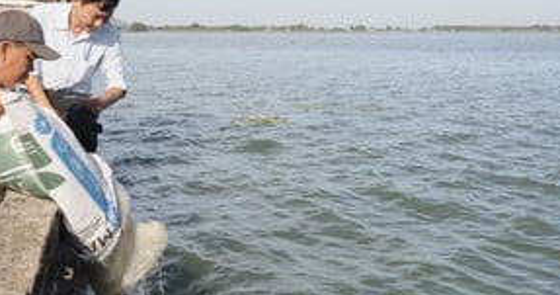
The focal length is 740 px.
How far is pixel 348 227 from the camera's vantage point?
9842 millimetres

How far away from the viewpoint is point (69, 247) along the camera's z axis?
4225mm

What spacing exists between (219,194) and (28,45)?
344 inches

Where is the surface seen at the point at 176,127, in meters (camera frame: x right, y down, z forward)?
(-2.66, -0.50, 18.99)

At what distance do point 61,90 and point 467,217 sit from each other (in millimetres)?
6708

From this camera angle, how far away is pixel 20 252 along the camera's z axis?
9.17ft

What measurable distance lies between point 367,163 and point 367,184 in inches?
74.7

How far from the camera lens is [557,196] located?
12.0 m

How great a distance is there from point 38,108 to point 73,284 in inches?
87.5

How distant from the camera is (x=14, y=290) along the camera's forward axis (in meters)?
2.46

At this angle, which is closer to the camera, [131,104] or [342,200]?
[342,200]

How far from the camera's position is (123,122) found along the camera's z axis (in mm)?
20201

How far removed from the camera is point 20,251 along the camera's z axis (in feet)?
9.23

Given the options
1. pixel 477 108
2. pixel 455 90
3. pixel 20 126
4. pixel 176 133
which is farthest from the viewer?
pixel 455 90

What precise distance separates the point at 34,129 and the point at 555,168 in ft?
41.1

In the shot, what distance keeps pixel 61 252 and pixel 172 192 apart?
7.10 m

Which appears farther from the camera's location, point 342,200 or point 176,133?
point 176,133

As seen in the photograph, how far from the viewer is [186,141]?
16.7m

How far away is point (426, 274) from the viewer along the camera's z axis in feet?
26.6

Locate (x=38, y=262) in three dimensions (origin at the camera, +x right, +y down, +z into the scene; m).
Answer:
(-0.91, 0.44, 2.74)

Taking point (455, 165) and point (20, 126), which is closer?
point (20, 126)

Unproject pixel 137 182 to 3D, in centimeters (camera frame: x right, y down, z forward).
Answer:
(-240, 60, 1242)

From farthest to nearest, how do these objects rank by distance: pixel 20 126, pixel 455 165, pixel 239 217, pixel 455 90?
1. pixel 455 90
2. pixel 455 165
3. pixel 239 217
4. pixel 20 126
